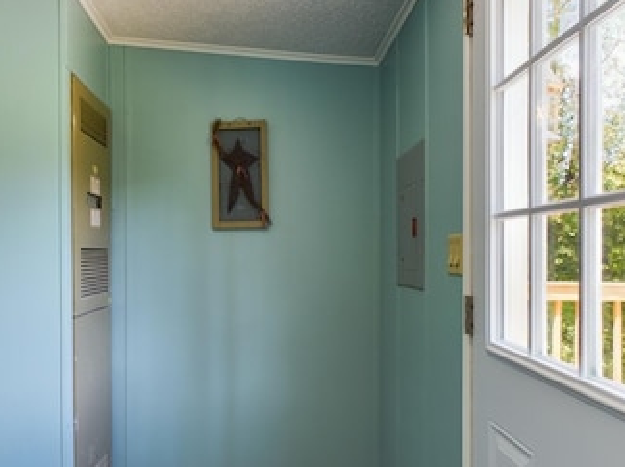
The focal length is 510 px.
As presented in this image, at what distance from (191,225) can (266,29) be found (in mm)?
965

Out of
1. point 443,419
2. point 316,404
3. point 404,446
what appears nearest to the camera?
point 443,419

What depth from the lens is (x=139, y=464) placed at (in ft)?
7.71

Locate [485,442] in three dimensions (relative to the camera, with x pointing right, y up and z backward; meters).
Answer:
(0.41, -0.52, -1.35)

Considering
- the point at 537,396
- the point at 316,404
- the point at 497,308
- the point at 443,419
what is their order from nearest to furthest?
the point at 537,396 < the point at 497,308 < the point at 443,419 < the point at 316,404

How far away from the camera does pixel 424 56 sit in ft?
6.04

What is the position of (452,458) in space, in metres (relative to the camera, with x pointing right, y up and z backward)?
(0.39, -0.65, -1.56)

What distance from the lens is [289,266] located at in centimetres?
248

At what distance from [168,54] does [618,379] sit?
219 cm

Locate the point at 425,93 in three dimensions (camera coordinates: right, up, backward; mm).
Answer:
(371, 487, -1818)

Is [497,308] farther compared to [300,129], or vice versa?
[300,129]

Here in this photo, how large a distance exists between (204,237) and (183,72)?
32.1 inches

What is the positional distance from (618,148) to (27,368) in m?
1.87

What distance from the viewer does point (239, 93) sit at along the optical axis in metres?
2.44

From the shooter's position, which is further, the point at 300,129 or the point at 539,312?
the point at 300,129

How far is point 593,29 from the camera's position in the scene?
0.97m

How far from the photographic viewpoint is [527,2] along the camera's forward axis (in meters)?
1.20

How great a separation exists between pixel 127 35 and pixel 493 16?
169 centimetres

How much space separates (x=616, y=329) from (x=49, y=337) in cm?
170

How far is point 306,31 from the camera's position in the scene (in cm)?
226

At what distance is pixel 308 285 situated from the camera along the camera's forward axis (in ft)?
8.18

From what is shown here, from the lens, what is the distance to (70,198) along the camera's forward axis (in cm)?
179
